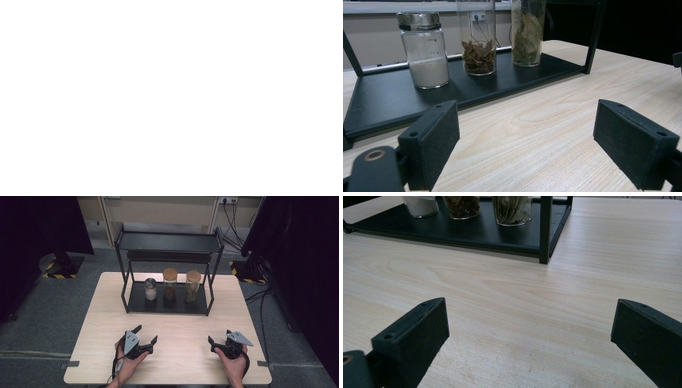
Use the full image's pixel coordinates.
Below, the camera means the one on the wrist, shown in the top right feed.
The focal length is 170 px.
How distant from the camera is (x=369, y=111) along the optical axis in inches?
8.40

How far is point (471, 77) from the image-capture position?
1.038 feet

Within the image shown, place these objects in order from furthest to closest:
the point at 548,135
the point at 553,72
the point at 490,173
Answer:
the point at 553,72 > the point at 548,135 > the point at 490,173

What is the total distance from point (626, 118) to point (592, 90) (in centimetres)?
23.4

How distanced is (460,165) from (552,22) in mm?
1428

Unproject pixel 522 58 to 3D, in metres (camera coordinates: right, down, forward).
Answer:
(0.021, -0.078, 0.357)

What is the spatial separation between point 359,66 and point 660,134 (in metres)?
0.409

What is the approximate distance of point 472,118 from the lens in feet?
0.722

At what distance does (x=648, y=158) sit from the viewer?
0.062 m

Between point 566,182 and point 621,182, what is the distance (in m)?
0.047

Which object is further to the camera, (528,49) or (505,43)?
(505,43)

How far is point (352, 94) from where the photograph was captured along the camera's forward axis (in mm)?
265

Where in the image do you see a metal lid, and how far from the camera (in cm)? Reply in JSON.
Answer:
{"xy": [420, 21], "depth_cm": 22.4}

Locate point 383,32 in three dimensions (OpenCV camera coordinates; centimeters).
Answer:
(-93.4, -46.1, 124.6)

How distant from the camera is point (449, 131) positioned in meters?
0.090

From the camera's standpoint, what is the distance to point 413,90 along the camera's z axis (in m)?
0.264

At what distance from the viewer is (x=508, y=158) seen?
0.541 ft

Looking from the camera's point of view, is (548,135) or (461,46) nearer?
(548,135)
